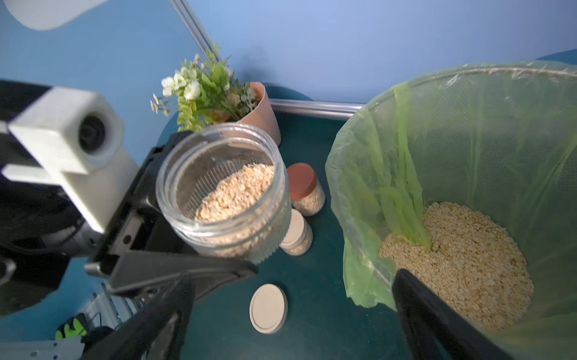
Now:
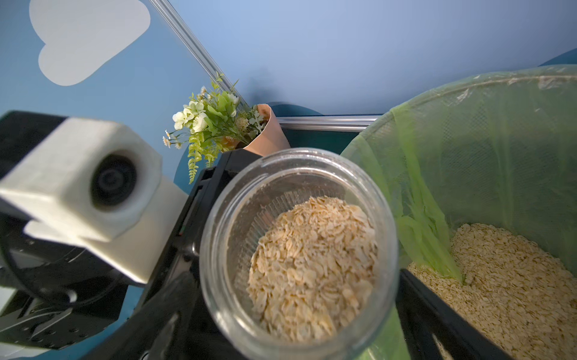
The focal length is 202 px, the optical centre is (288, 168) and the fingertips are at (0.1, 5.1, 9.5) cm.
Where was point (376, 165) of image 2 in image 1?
[375, 135]
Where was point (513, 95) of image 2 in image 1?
[491, 83]
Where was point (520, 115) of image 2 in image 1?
[493, 102]
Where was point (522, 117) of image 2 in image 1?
[495, 103]
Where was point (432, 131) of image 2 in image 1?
[423, 111]
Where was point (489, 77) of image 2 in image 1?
[475, 66]
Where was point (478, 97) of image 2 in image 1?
[464, 83]
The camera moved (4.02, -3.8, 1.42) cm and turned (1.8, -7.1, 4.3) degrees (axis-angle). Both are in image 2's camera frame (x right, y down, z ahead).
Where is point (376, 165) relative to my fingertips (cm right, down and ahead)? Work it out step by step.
Same point in image 1: (375, 135)
Lens distortion: small, but non-square pixels can throw off triangulation
Depth ≈ 23.6 cm
Right of the camera = (x − centre x) × depth ÷ focal length = (376 − 288) × 23.6 ÷ 202 = 10.3 cm
Down from the camera = (y − centre y) × depth ÷ focal length = (165 − 168) × 23.6 ÷ 202 = -0.4 cm
Offset = (right, down, depth) − fingertips = (10.3, -0.4, 23.6) − (0.1, 5.1, 9.5) = (10.2, -5.5, 14.1) cm
Between the fingers? no
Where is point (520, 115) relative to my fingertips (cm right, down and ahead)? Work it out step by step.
Same point in image 1: (493, 102)
Lens distortion: small
Without the rotation = (493, 102) rotated by (-1.8, 7.1, -4.3) degrees = (542, 81)
Parallax in y = 81 − 115 = -34 px
Pixels from centre = 81 − 168 = -87 px
Depth = (focal length × move down − pixels from centre × move ahead) ÷ parallax = (202 × (-3.8) − (-87) × 1.42) ÷ (-34) = (-767.6 − (-123.54)) ÷ (-34) = -644.06 ÷ (-34) = 18.9 cm
Right of the camera ≈ 21.7 cm
Down from the camera ≈ -4.5 cm
Offset = (right, down, depth) − fingertips = (21.7, -4.5, 18.9) − (0.1, 5.1, 9.5) = (21.6, -9.6, 9.4) cm
Between the fingers? no
